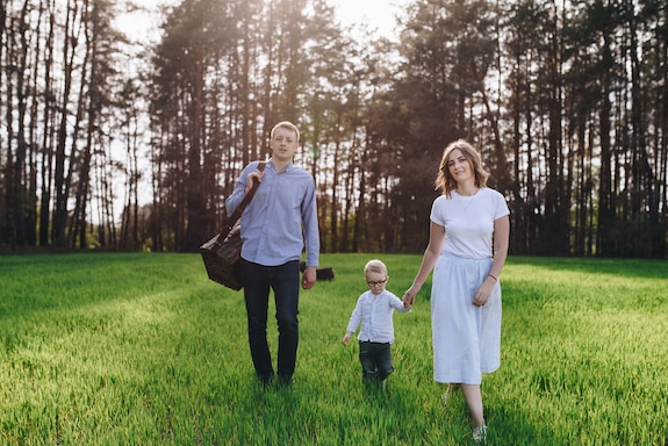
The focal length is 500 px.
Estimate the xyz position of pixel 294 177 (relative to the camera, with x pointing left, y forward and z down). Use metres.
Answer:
(0.36, 4.51, -0.41)

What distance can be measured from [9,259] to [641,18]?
1322 inches

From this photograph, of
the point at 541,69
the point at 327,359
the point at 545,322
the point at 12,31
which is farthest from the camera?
the point at 541,69

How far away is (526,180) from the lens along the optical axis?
3388 cm

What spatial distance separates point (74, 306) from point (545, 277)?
13.2 meters

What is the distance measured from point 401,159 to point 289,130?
109 ft

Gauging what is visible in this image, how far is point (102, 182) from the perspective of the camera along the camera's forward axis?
4115cm

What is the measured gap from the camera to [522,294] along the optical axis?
11.0 m

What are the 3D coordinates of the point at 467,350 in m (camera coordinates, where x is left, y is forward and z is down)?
(-0.90, 3.39, 0.86)

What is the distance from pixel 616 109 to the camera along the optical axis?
1217 inches

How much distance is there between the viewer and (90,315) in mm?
8101

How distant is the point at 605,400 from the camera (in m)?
4.18

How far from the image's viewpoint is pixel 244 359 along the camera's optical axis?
558 centimetres

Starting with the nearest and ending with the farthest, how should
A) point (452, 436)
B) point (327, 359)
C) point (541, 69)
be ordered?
point (452, 436), point (327, 359), point (541, 69)

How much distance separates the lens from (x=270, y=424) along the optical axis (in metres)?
3.56

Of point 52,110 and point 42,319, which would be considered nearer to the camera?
point 42,319

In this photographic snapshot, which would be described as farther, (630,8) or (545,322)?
(630,8)

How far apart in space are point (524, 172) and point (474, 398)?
3443 cm

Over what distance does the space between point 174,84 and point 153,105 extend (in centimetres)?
208

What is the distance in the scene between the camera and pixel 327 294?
1168 centimetres

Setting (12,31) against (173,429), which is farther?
(12,31)

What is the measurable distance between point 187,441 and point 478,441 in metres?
1.92

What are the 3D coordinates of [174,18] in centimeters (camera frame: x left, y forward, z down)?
(915, 2875, -1178)
